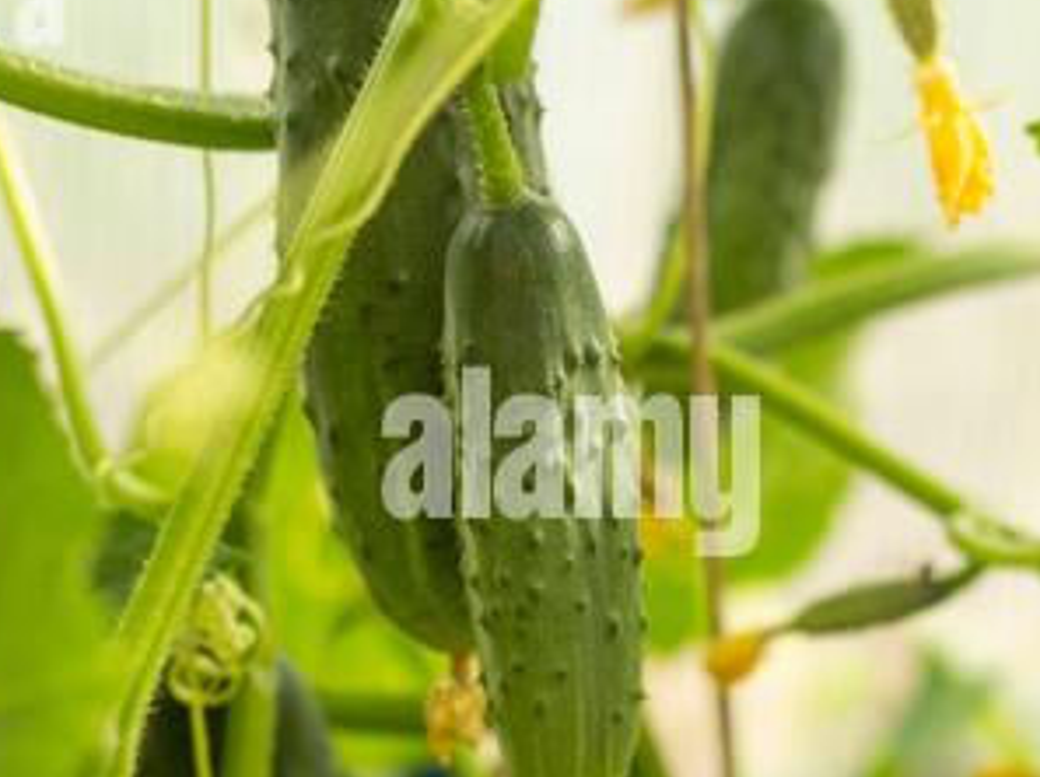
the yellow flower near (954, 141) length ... 26 mm
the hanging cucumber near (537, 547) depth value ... 701 mm
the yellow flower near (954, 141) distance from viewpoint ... 701 mm
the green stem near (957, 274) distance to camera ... 956 mm
